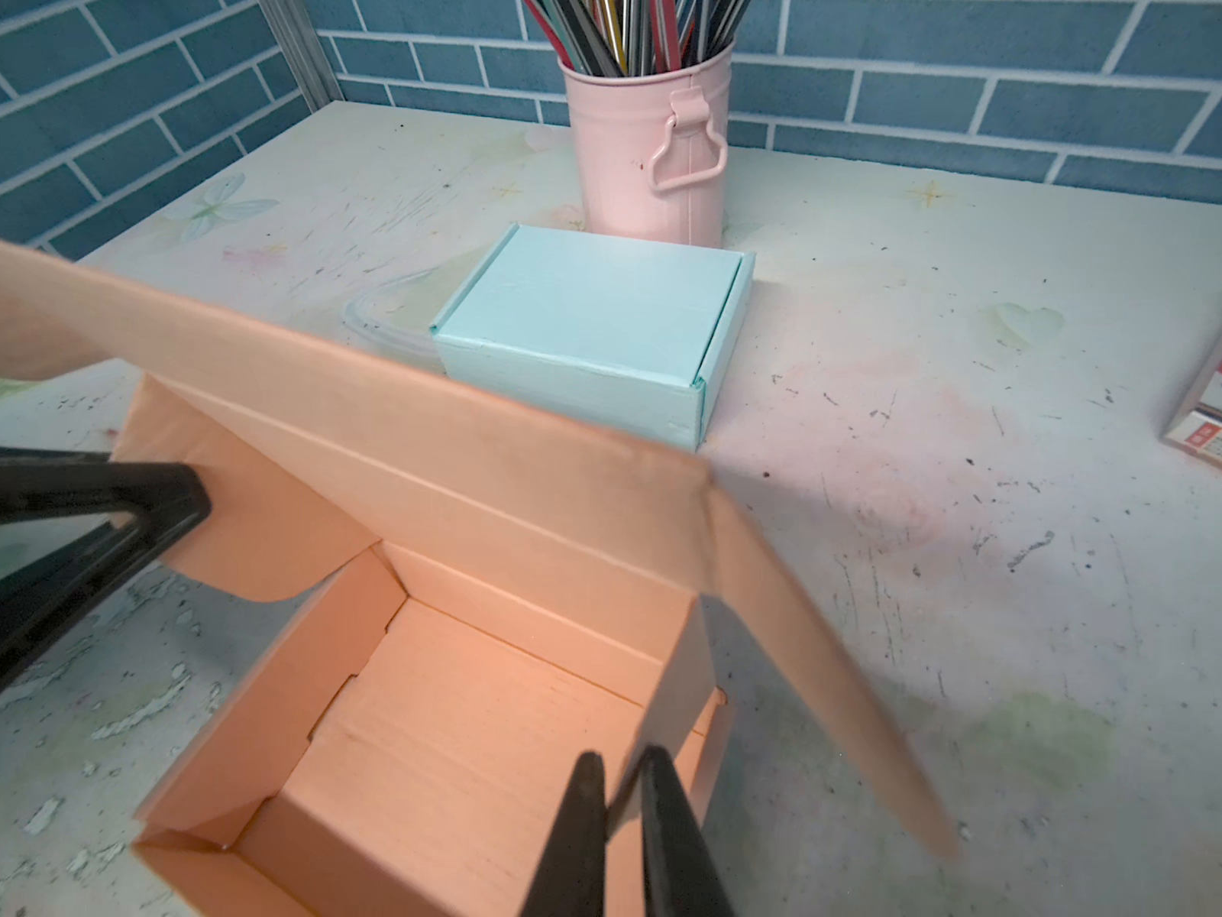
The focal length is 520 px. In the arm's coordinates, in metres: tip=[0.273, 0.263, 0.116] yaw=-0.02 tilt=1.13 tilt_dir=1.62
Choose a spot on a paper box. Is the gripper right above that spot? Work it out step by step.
Paper box: pixel (397, 717)
Going straight down, the gripper lands at: (652, 839)
Offset right in the image ≈ -0.099 m
Offset up in the image ≈ 0.039 m
Image right, in the arm's axes = (cos(yaw), sin(yaw)) = (cos(-0.02), sin(-0.02)) = (1.000, -0.020)
Image up, in the arm's axes = (-sin(yaw), cos(yaw)) = (0.020, 1.000)
Move = offset right · image right + offset up · image up = -0.099 · (1.000, -0.020) + 0.039 · (0.020, 1.000) = (-0.098, 0.041) m
Target = tip + move = (0.273, 0.263) + (-0.098, 0.041) = (0.175, 0.304) m
Distance to move = √((-0.098)² + 0.041²) = 0.106 m
Lined up (within 0.02 m)? 0.106 ≥ 0.02, so no
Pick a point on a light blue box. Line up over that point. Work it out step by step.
Light blue box: pixel (590, 326)
Going straight down, the gripper lands at: (652, 839)
Offset right in the image ≈ -0.018 m
Offset up in the image ≈ 0.204 m
Image right, in the arm's axes = (cos(yaw), sin(yaw)) = (cos(-0.02), sin(-0.02)) = (1.000, -0.020)
Image up, in the arm's axes = (-sin(yaw), cos(yaw)) = (0.020, 1.000)
Move = offset right · image right + offset up · image up = -0.018 · (1.000, -0.020) + 0.204 · (0.020, 1.000) = (-0.014, 0.204) m
Target = tip + move = (0.273, 0.263) + (-0.014, 0.204) = (0.259, 0.467) m
Distance to move = √((-0.014)² + 0.204²) = 0.204 m
Lined up already (within 0.02 m)? 0.204 ≥ 0.02, so no
